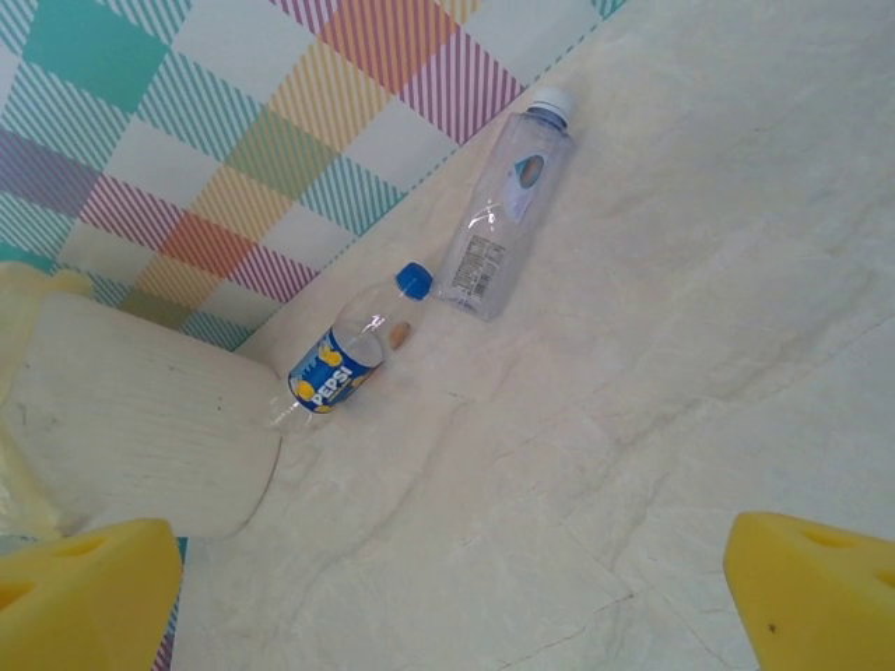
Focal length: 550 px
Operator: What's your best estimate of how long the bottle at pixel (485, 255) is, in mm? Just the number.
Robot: 180
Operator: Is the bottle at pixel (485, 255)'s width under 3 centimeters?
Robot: No.
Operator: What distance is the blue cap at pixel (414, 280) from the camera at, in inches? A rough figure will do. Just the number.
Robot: 18
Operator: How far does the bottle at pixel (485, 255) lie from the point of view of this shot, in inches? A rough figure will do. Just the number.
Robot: 16
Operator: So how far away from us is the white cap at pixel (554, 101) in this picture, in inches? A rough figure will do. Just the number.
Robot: 16
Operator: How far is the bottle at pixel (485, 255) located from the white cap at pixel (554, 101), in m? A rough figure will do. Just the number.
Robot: 0.13
